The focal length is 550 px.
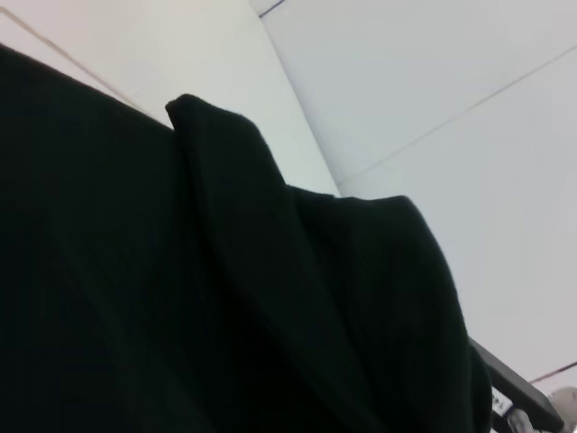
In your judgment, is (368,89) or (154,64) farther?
(368,89)

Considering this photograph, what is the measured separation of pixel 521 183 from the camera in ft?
2.422

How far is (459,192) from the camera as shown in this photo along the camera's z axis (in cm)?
77.5

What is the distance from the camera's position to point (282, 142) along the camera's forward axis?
2.208ft

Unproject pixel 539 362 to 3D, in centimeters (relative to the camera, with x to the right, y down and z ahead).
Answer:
(31.2, 17.2, 67.2)

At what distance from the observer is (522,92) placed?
768 mm

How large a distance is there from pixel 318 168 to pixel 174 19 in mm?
322

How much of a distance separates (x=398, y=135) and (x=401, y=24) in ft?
0.613

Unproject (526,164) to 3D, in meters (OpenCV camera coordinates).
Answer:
(0.326, -0.074, 0.742)

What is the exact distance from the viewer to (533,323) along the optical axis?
2.253 ft

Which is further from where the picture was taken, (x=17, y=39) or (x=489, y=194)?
(x=489, y=194)

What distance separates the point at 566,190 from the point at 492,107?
156mm

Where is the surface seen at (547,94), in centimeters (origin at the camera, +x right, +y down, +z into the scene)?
(35.9, -17.0, 75.1)

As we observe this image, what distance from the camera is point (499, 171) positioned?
757mm

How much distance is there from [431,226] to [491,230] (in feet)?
0.261

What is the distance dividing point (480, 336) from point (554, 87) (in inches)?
13.78

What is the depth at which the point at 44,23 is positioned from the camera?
0.308 meters

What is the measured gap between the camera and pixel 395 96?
85.7 centimetres

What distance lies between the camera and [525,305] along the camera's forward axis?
0.697 meters

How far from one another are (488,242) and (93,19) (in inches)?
22.41

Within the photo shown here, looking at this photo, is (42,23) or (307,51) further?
(307,51)

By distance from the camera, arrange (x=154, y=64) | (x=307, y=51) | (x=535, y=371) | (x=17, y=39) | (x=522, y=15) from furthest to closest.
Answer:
1. (x=307, y=51)
2. (x=522, y=15)
3. (x=535, y=371)
4. (x=154, y=64)
5. (x=17, y=39)

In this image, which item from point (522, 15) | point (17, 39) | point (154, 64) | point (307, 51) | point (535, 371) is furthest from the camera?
point (307, 51)
